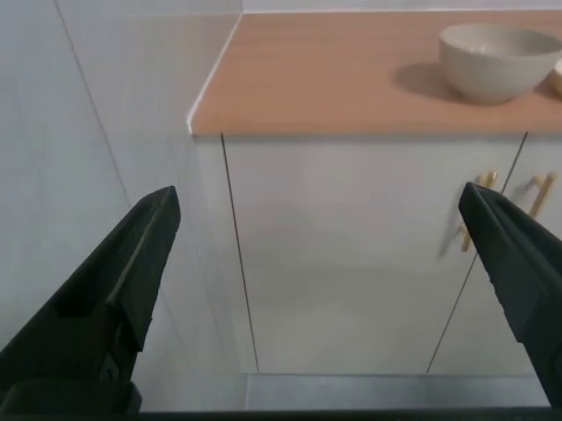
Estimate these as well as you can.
(1) Which would the camera see as farther away: the spot at pixel column 141, row 160 or the spot at pixel column 232, row 171?
Solution: the spot at pixel column 232, row 171
(2) Which would the camera see as farther away: the spot at pixel column 396, row 178 or the spot at pixel column 66, row 213?
Solution: the spot at pixel column 396, row 178
(3) Which would the camera see as farther away: the spot at pixel column 507, row 367 or the spot at pixel column 260, row 85?
Solution: the spot at pixel column 507, row 367
(4) How far off is the spot at pixel column 201, row 103 from whoever took this picture?
Solution: 0.480m
(5) How far is the spot at pixel column 66, row 213 from the spot at pixel column 260, row 85?
Solution: 0.344m
